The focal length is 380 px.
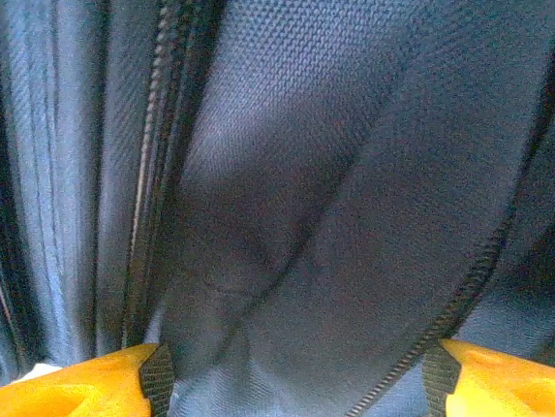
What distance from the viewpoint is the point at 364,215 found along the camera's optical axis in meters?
0.084

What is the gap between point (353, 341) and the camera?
3.69 inches

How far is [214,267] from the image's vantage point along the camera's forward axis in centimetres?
9.2

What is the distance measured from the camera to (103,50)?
0.064 metres

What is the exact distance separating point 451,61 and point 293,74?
2.8 cm

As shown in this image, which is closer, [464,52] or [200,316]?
[464,52]

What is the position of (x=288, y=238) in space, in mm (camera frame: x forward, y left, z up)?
(88, -2, -7)

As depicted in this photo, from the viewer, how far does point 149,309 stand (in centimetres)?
10.0

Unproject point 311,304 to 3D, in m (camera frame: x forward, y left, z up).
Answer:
(0.093, -0.008, -0.024)

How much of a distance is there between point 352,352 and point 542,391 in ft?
0.133

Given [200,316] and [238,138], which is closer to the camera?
[238,138]

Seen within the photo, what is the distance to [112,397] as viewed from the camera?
0.065 metres

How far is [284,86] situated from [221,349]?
7.0 centimetres

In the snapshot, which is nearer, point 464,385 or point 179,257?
point 464,385

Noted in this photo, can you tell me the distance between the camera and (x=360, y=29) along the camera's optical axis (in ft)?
0.215

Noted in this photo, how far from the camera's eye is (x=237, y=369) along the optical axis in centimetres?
10.5

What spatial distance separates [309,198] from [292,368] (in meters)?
0.048

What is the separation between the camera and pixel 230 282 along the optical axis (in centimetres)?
9.4

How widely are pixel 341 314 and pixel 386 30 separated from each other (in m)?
0.062

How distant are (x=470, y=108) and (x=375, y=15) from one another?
25mm

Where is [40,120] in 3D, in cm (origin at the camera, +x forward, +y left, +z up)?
(7.3, 4.4, 1.6)
